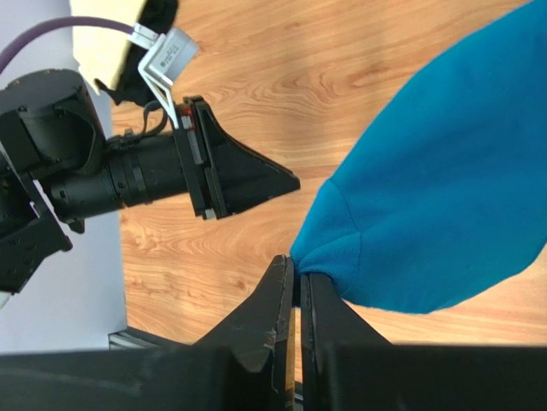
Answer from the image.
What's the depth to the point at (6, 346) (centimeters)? 82.6 centimeters
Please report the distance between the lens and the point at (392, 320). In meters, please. 0.475 meters
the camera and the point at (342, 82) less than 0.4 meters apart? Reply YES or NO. NO
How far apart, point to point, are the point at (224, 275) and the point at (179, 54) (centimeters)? 38.8 centimeters
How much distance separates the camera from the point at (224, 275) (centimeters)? 67.4 centimeters
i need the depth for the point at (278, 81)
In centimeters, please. 57.0 centimeters
